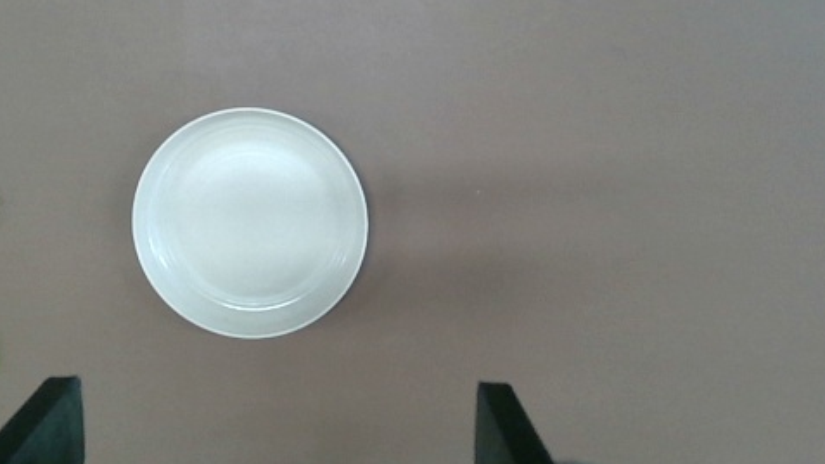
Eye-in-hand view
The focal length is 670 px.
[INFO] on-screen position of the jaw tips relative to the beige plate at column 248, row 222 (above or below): below
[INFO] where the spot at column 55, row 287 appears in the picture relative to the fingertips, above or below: above
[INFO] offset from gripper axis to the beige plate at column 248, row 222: 56 mm left / 50 mm down
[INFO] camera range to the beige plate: 584 mm
